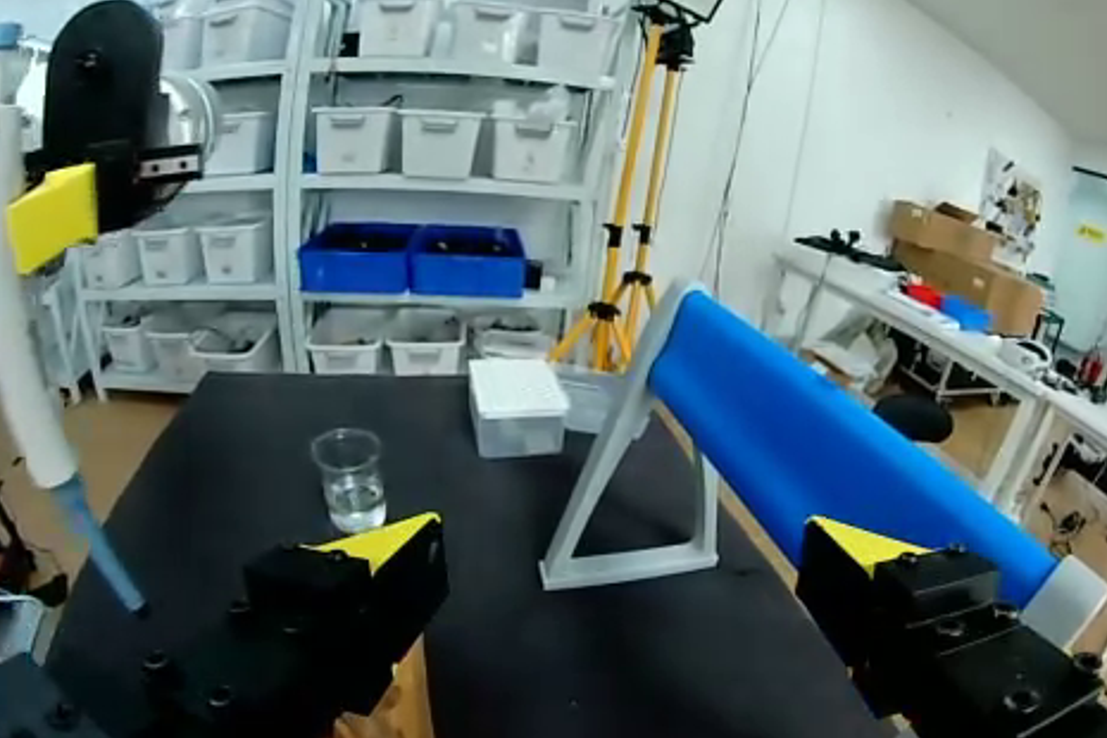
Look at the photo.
How wide do my fingers need to spread to hold the white box @ (517, 403) (centimetres)?

Approximately 10.8 centimetres.

So how far away from us is the white box @ (517, 403) in this picture (centimetres)?

56.1 centimetres from the camera.

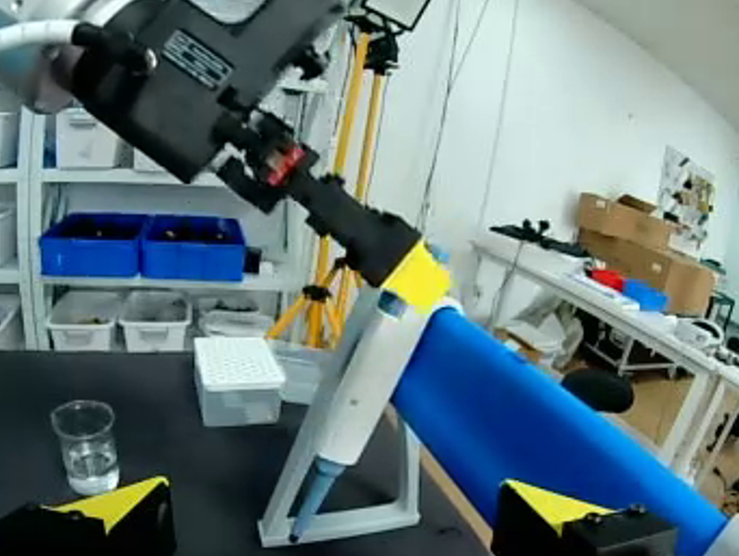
So how far away from us is the white box @ (238, 377) in this picture (centimetres)?

55.9 centimetres from the camera.

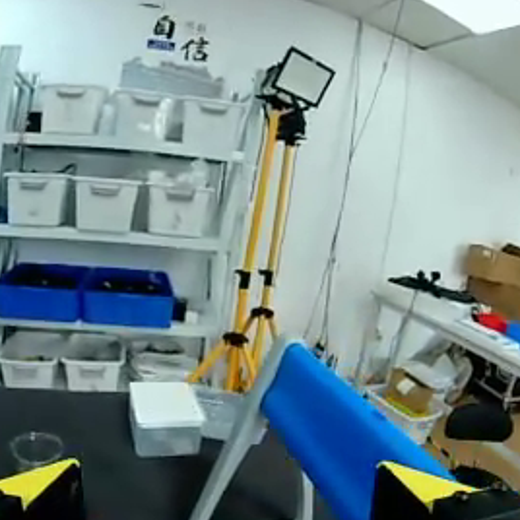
So how far away from us is the white box @ (165, 412) in this picture (centimetres)?

60.8 centimetres from the camera.

